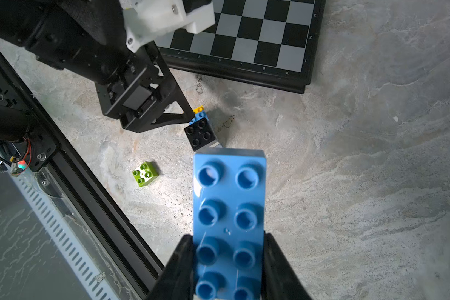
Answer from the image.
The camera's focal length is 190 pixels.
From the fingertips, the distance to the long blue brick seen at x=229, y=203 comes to 1.1 inches.
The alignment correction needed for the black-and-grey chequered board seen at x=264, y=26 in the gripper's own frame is 2.6 inches right and 4.1 inches up.
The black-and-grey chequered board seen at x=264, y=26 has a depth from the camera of 12.6 inches.
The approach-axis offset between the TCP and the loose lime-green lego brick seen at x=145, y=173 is 8.3 inches.
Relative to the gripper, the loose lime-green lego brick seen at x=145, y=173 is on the left.
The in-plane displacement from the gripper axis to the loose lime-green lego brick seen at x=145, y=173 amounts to 5.8 inches left and 4.6 inches down.
